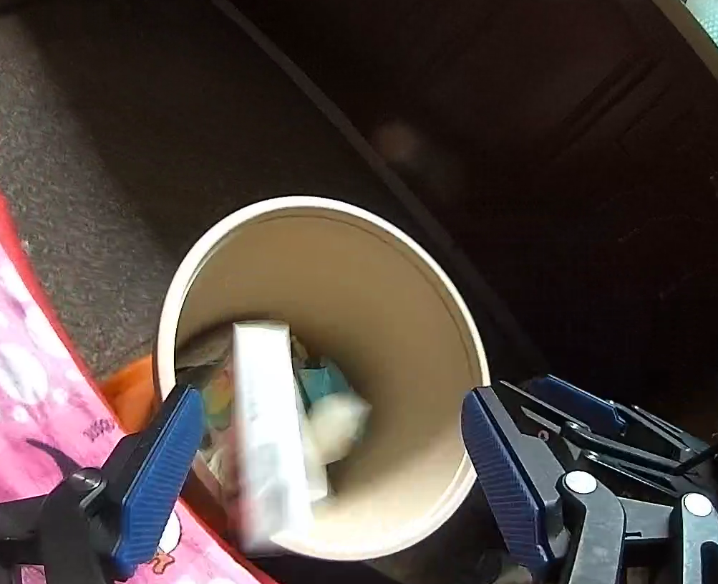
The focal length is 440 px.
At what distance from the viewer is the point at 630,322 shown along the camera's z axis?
2.804ft

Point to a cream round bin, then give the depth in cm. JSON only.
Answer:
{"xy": [338, 209], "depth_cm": 35.0}

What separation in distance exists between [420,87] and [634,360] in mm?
792

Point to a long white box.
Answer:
[267,435]

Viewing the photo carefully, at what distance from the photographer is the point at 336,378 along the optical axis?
464 mm

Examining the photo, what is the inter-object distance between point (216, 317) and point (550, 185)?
709 mm

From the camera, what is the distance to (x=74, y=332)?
24.22 inches

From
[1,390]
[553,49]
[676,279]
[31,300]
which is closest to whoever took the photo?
[1,390]

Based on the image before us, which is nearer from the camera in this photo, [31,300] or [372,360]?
[31,300]

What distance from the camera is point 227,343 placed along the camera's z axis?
0.444 m

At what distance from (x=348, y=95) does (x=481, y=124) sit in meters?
0.353

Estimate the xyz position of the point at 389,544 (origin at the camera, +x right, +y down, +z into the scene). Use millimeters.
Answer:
(22, 165, 256)

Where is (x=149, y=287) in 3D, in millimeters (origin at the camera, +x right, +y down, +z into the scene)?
(-364, -7, 711)

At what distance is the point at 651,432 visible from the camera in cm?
19.5

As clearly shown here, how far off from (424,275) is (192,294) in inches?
7.82

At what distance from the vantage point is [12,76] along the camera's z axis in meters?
0.680

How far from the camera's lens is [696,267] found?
2.288 feet

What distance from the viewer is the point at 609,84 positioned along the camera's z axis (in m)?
0.643

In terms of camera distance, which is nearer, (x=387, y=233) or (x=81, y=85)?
(x=387, y=233)
